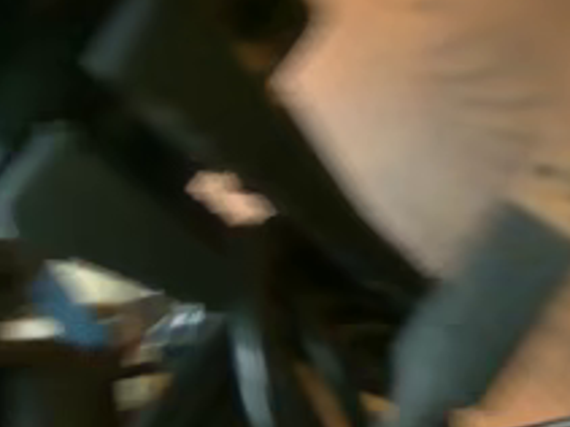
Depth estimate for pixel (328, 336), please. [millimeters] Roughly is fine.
134 mm.

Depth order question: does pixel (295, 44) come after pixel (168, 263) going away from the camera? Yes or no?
Yes.

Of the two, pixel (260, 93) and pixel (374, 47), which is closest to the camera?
Pixel (260, 93).

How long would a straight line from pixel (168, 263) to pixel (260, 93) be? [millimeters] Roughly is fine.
30 mm.

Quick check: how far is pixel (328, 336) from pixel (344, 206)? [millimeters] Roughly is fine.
20 mm.

